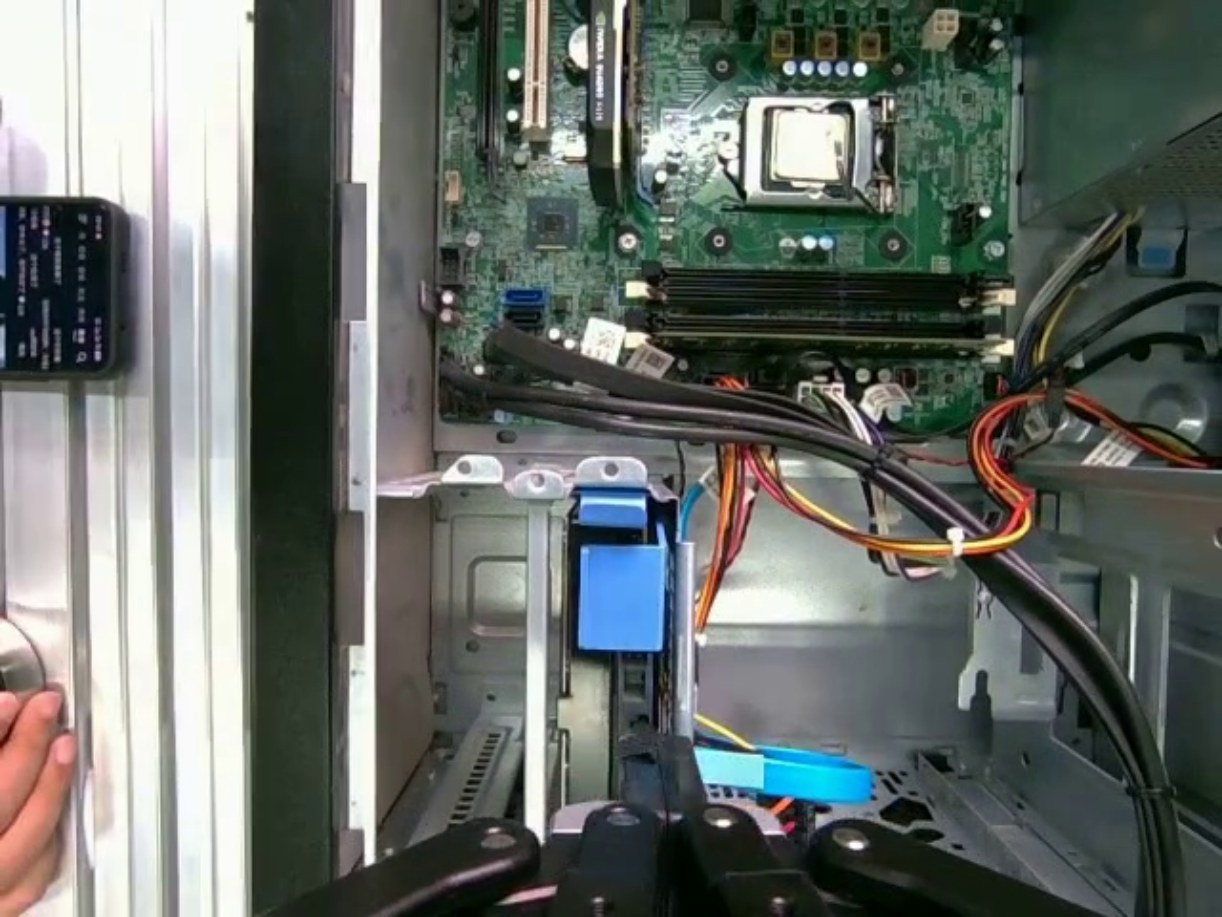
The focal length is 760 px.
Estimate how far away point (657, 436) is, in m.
0.26
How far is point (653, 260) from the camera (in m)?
0.30
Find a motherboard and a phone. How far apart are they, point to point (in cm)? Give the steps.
Motherboard: at (697, 190), depth ≈ 32.2 cm
Phone: at (62, 243), depth ≈ 32.8 cm
Offset in the image plane ≈ 27.9 cm
Depth offset = 32.8 − 32.2 = 0.6 cm
Straight-line distance = √(offset in the image plane² + depth offset²) = √(27.9² + 0.6²) = 27.9 cm
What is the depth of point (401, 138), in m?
0.28
